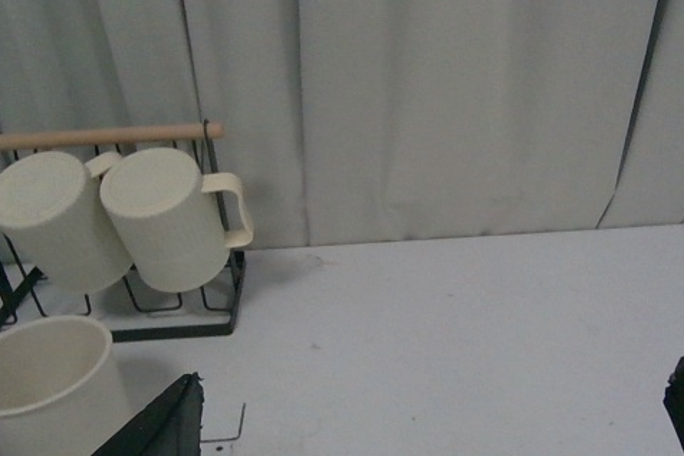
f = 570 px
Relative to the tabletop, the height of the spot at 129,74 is 0.214 meters.
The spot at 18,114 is 0.177 meters above the tabletop.
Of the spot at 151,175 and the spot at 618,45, the spot at 618,45 is higher.
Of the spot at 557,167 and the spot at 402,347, the spot at 557,167 is higher.
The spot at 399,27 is 0.246 meters above the tabletop.
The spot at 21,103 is 0.188 meters above the tabletop.
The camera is 0.333 meters above the tabletop.
